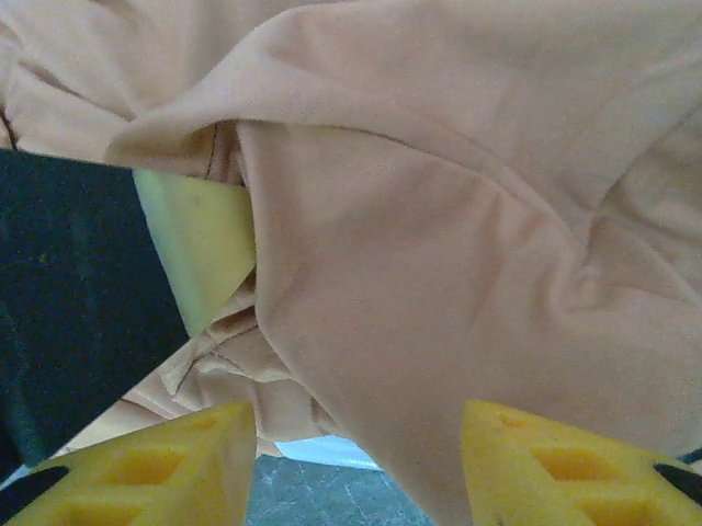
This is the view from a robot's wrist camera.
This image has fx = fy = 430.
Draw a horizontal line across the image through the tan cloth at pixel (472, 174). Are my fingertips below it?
Yes.

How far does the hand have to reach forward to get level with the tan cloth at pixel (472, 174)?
0.057 m forward.

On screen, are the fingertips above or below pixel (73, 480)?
Above.

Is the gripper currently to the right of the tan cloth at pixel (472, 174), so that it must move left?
no

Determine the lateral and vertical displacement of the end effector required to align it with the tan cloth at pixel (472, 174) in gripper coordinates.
0.034 m right, then 0.039 m up.

